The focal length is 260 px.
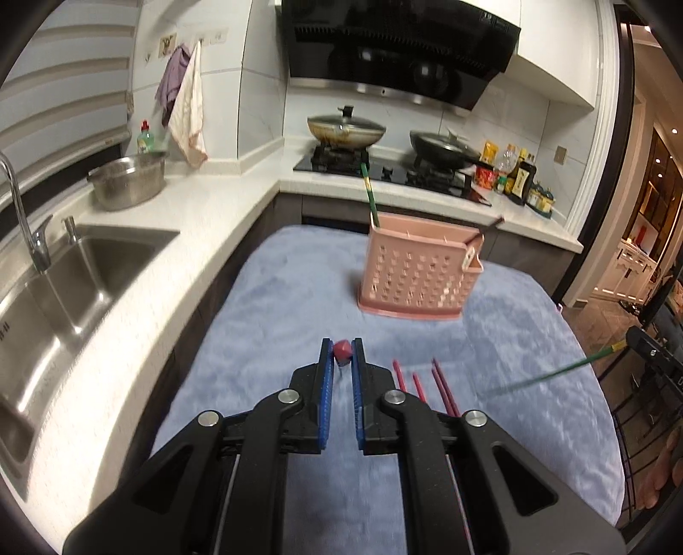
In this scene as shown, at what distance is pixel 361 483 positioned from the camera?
207 mm

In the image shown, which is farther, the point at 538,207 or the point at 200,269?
the point at 538,207

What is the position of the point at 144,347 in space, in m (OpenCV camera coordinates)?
(-0.237, 0.084, 0.241)

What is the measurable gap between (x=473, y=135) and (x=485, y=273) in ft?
3.288

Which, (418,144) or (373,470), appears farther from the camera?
(418,144)

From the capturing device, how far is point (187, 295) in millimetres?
332

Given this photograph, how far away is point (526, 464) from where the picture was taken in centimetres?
4.0

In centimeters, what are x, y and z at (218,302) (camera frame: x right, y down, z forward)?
(-24.0, 5.0, 47.0)

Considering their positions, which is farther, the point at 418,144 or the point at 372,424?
the point at 418,144

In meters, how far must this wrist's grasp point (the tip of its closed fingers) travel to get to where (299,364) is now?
0.215

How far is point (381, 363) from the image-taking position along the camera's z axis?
0.337m

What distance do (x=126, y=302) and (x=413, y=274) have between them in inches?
16.84

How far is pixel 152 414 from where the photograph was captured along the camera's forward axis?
0.228m

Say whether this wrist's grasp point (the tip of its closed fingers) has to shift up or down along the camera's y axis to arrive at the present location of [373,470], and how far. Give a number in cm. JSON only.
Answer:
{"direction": "down", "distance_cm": 16.9}

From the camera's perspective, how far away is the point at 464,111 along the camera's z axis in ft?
3.270

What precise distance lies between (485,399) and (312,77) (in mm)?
1313

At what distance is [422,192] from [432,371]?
68.5 cm

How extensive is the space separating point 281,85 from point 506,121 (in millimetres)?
1187

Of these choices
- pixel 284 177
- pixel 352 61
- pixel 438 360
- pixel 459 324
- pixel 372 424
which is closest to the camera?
pixel 372 424

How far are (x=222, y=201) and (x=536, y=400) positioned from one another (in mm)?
764

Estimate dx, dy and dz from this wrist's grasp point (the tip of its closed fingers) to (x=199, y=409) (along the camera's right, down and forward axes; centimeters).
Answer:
(-16.7, 12.1, 11.6)

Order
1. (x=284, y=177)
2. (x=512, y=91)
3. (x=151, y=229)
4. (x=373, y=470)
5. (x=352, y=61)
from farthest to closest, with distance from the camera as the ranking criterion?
(x=512, y=91), (x=352, y=61), (x=284, y=177), (x=151, y=229), (x=373, y=470)

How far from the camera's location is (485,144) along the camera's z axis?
3.740 feet

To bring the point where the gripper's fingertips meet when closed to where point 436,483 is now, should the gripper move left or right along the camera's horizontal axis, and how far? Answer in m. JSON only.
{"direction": "right", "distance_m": 0.020}

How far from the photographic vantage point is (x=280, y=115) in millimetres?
1062

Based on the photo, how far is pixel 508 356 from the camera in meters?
0.352

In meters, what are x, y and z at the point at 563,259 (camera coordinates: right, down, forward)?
(1.015, -0.081, 0.881)
